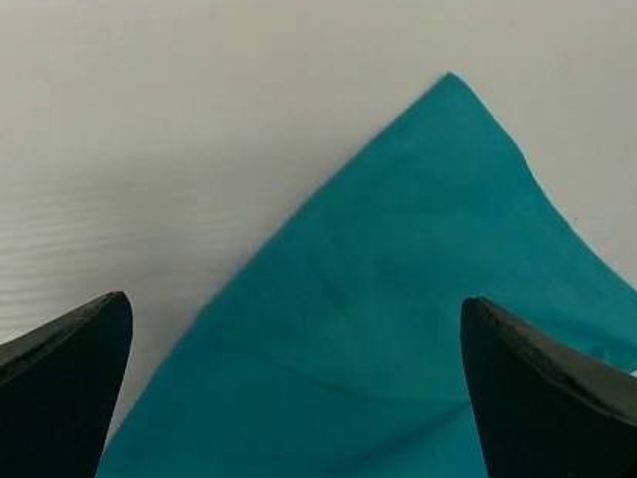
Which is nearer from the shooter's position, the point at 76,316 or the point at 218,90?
the point at 76,316

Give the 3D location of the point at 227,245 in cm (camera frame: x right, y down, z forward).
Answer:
(-3.3, 0.3, 22.3)

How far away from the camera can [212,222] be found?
0.222 meters

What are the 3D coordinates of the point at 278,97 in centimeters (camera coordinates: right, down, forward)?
(-1.5, -5.4, 23.1)

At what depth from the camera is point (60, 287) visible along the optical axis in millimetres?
208

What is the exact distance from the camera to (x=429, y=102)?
24.6 centimetres

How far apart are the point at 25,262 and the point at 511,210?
0.616 feet

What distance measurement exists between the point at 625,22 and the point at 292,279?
0.643 feet

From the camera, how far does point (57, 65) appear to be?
0.211 metres

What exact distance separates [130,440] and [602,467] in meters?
0.173

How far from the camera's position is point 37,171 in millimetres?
207

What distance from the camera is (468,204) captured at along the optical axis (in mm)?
248

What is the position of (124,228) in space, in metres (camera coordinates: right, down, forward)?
(-0.069, -0.004, 0.214)

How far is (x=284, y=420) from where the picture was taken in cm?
22.4

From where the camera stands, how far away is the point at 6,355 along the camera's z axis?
0.101 m

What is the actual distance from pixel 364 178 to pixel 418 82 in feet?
0.156

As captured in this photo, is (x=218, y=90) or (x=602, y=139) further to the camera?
(x=602, y=139)

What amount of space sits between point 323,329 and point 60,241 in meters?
0.098

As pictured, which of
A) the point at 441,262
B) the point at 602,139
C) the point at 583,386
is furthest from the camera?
the point at 602,139

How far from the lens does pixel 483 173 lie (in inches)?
9.85

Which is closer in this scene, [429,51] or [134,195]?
[134,195]

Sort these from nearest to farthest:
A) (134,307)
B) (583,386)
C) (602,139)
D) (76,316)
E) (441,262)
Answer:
(583,386), (76,316), (134,307), (441,262), (602,139)

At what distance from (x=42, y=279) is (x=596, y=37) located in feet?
0.825
